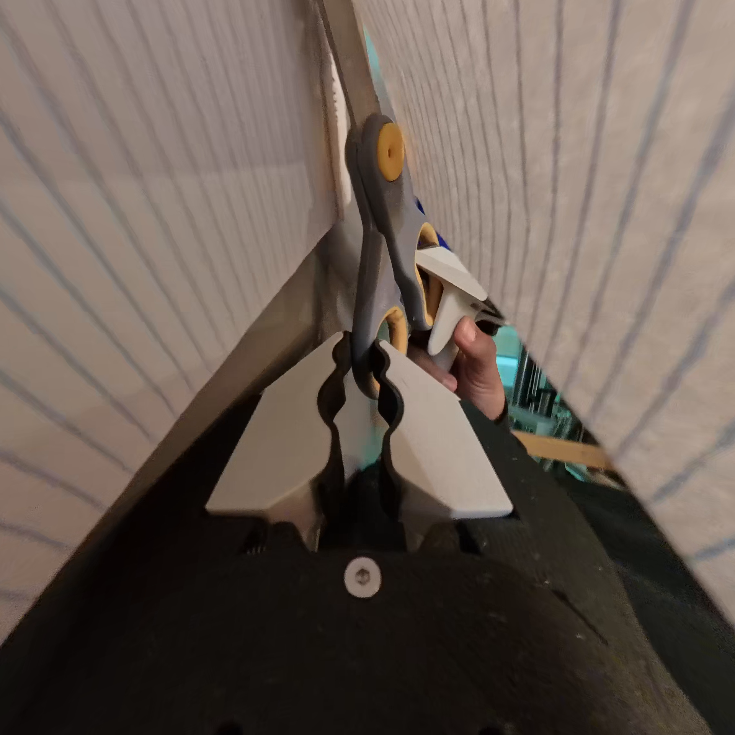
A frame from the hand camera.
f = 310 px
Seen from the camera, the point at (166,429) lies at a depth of 2.4 in.
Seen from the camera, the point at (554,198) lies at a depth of 2.0 in.
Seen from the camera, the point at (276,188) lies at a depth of 3.4 in.
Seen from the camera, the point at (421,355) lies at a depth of 9.6 in.
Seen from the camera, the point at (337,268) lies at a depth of 6.0 in.
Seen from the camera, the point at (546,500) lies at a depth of 2.6 in.
